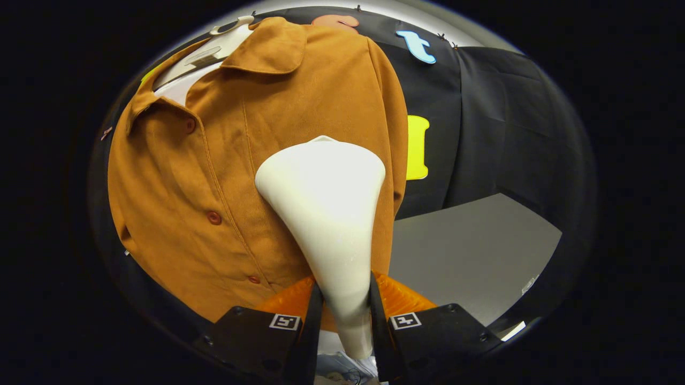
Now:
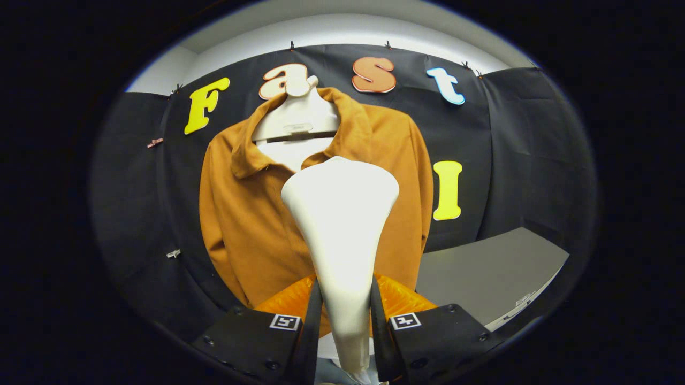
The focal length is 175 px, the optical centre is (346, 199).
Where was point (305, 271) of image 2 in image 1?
[216, 259]
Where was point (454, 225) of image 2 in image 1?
[421, 186]
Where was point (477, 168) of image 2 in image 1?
[445, 126]
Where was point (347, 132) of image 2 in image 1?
[262, 38]
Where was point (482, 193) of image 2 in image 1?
[450, 156]
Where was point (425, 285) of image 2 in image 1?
[398, 269]
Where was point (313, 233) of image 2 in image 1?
moved
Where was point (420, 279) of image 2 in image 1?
[392, 258]
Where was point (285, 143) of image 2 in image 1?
[186, 76]
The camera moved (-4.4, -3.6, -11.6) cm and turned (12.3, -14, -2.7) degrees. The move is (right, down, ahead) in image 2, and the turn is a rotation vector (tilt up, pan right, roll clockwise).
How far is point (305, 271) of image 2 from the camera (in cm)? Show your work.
Match in image 1: (216, 259)
Lens distortion: too large to triangulate
Estimated depth ≈ 26.7 cm
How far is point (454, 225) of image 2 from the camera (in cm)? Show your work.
Match in image 1: (421, 186)
Lens distortion: too large to triangulate
Estimated depth ≈ 80.2 cm
